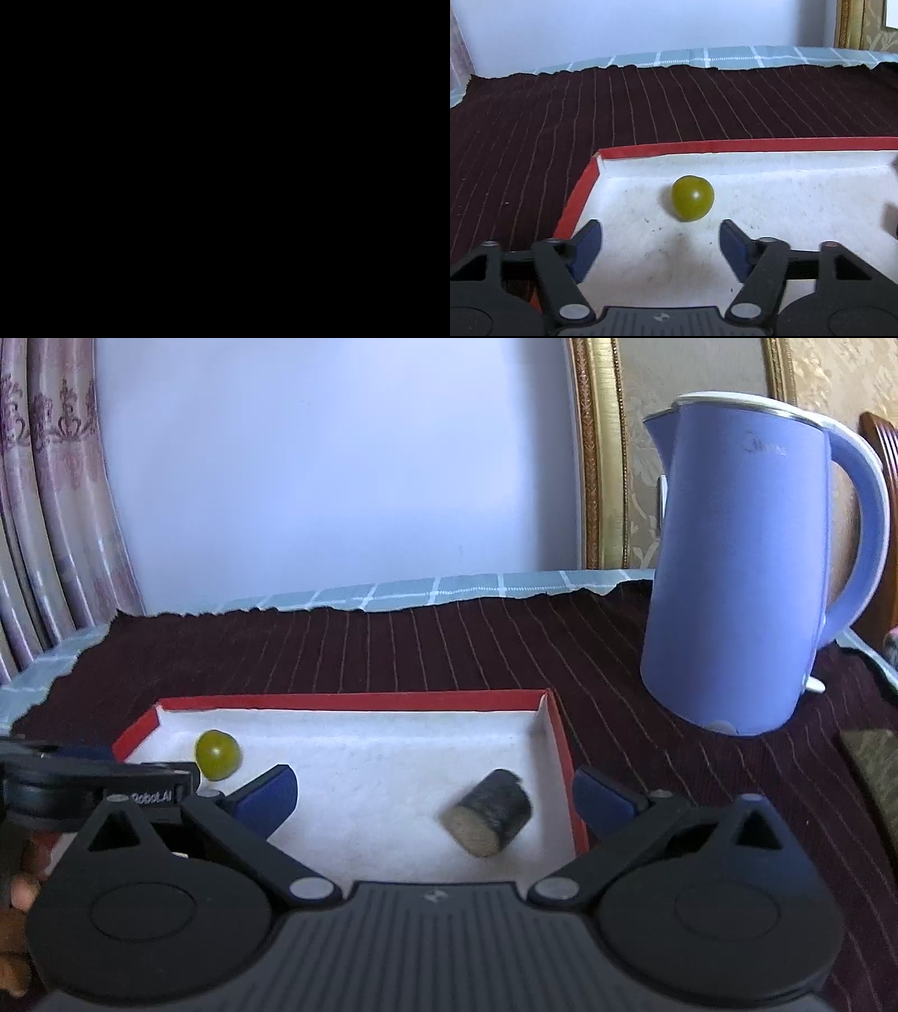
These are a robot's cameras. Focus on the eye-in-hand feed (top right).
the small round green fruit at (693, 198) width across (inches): 1.3
